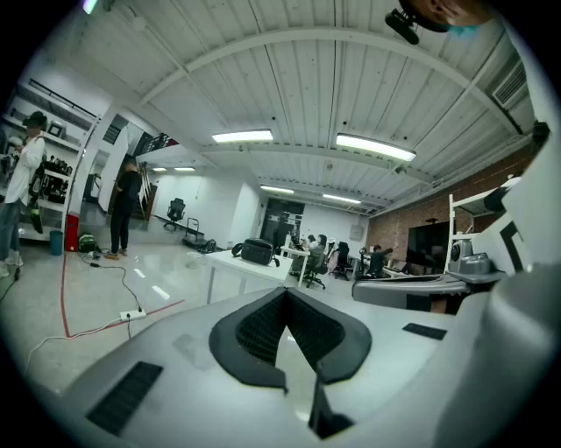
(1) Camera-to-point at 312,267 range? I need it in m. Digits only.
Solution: 2.82
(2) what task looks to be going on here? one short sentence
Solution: No clear manipulation task is visible; people are just standing or sitting around a workshop-style office.
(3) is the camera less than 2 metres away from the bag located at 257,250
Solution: Yep.
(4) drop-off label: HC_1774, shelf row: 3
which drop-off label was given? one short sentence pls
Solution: The drop-off label given is HC_1774.
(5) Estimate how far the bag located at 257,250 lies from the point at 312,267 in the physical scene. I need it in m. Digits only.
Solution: 2.13
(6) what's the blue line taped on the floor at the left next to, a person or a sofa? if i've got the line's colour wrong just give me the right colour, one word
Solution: Red
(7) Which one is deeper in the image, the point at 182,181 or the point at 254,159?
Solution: point at 182,181
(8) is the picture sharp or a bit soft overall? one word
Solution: Soft
